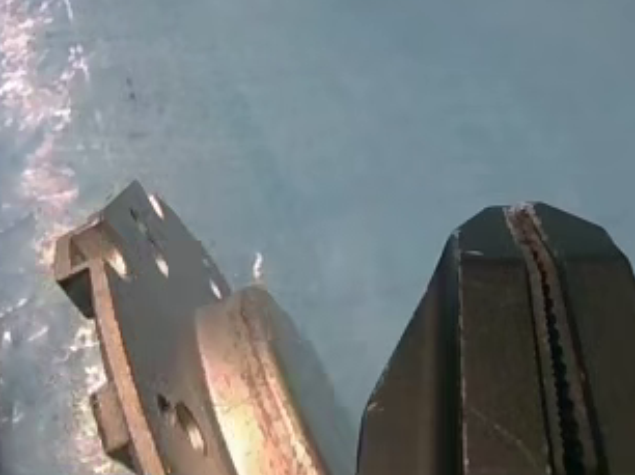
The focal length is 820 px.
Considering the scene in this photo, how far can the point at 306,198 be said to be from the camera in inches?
10.35

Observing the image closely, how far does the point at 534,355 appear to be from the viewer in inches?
2.73

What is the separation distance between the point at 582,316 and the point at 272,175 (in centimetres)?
20.2

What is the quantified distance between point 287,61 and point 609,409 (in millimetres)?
258

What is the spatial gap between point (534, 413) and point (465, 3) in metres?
0.307

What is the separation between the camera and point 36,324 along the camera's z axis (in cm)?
22.3

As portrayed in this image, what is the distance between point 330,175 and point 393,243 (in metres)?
0.034

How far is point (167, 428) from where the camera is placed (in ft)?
0.338

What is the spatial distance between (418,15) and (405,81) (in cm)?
4.5

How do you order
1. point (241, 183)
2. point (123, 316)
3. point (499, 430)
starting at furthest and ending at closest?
1. point (241, 183)
2. point (123, 316)
3. point (499, 430)

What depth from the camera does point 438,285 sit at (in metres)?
0.080

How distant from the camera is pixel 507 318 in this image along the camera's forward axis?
0.072 meters

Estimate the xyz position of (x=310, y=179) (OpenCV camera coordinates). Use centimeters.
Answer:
(-0.2, -1.9, 26.9)

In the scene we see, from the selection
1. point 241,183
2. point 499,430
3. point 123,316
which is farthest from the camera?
point 241,183

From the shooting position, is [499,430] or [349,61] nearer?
[499,430]

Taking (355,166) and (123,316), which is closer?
(123,316)

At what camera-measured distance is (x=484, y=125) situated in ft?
0.967

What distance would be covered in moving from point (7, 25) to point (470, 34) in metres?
0.175

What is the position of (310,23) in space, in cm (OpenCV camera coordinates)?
(-0.3, -8.5, 32.4)

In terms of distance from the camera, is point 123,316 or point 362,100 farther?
point 362,100

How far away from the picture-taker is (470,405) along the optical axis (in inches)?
2.59

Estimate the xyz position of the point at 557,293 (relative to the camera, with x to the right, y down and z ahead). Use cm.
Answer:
(2.2, 0.5, 7.4)

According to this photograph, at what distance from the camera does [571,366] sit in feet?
0.224
